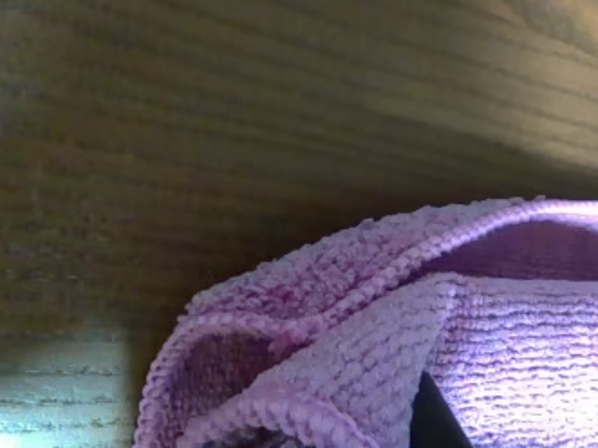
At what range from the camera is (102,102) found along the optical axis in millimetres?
95

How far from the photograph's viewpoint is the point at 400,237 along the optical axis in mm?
113

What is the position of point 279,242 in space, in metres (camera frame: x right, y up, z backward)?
(-0.003, -0.003, -0.114)

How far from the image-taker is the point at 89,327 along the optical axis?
105mm

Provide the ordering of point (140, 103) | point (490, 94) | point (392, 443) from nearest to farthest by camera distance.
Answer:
1. point (392, 443)
2. point (140, 103)
3. point (490, 94)

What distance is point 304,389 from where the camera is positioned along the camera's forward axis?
2.97 inches

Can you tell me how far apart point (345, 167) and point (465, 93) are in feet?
0.104

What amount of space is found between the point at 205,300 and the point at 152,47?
43 mm

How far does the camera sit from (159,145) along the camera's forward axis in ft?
0.330

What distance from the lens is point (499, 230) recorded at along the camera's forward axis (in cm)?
12.2

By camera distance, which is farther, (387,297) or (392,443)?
(387,297)

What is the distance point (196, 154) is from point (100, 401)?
4.6cm

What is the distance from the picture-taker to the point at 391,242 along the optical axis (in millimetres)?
112

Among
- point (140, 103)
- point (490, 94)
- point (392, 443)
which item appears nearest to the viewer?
point (392, 443)

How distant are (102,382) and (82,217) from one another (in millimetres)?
30

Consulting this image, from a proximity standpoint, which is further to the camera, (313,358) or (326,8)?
(326,8)

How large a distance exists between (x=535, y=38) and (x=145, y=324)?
0.100 metres

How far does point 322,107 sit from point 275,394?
55 mm

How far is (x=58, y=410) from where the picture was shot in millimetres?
107

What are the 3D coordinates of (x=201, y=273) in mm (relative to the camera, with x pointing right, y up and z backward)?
(-17, -9, -109)

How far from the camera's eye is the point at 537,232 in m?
0.127

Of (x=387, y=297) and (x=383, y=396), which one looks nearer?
(x=383, y=396)

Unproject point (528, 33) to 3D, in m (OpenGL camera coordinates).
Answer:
(0.051, 0.042, -0.123)
